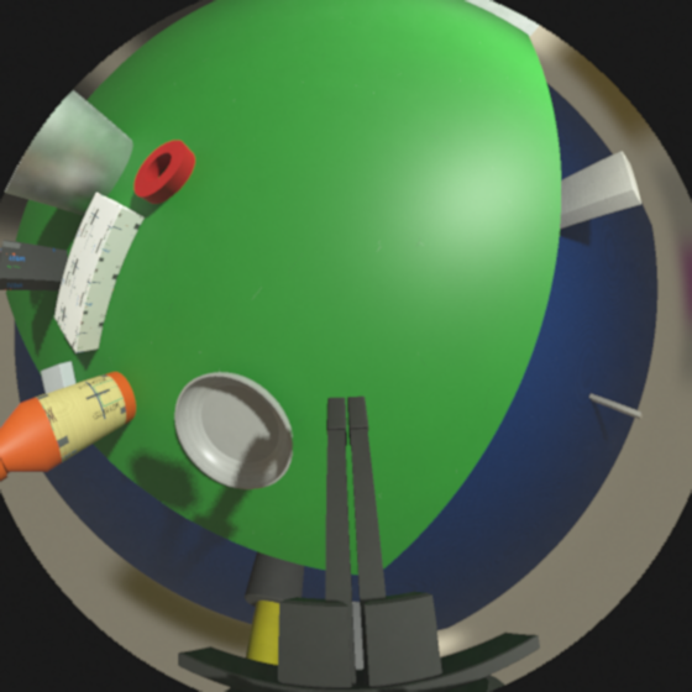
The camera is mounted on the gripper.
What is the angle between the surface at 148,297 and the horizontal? 0 degrees
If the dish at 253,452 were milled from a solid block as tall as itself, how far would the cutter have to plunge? 0.8 inches
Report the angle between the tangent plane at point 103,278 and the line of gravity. 0 degrees
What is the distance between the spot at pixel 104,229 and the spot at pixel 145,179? 2.2 inches
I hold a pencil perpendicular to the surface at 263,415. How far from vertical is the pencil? 0 degrees
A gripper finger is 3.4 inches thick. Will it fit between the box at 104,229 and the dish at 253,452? yes
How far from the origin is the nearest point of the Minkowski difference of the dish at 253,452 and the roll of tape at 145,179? 6.4 inches
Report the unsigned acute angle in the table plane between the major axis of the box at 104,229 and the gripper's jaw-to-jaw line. 56 degrees
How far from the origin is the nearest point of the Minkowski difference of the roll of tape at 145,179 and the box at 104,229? 0.6 inches
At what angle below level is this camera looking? 83 degrees
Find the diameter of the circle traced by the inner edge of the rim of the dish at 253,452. 3.6 inches
